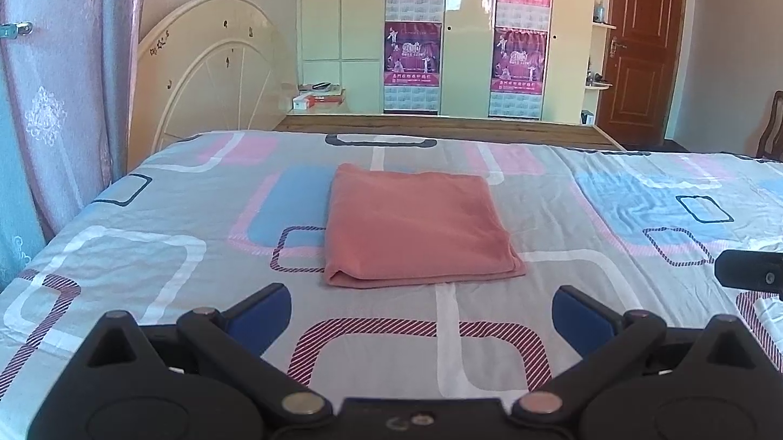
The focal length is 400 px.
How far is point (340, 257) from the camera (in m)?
0.472
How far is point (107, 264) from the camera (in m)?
0.421
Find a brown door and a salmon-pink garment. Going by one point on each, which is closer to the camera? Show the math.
Brown door: pixel (644, 42), depth ~ 300.8 cm
Salmon-pink garment: pixel (417, 226), depth ~ 56.4 cm
Compare the depths: 56.4 < 300.8
Closer to the camera: salmon-pink garment
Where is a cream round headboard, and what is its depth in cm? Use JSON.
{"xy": [211, 70], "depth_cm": 131.1}
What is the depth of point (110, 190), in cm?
57.1
